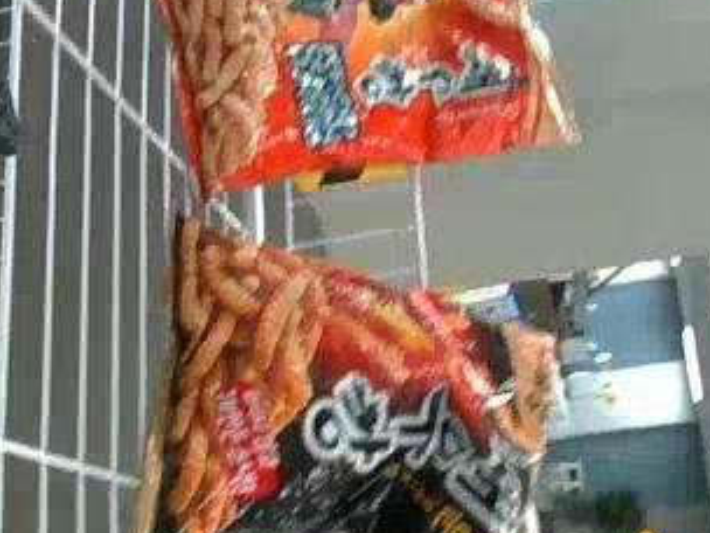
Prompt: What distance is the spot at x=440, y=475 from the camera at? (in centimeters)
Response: 40.7

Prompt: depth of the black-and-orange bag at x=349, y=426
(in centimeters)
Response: 39.2

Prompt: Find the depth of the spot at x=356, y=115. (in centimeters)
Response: 48.5

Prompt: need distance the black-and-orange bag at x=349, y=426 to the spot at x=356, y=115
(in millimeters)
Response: 173

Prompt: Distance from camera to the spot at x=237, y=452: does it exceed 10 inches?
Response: Yes.

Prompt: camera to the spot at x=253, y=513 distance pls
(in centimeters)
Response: 36.9

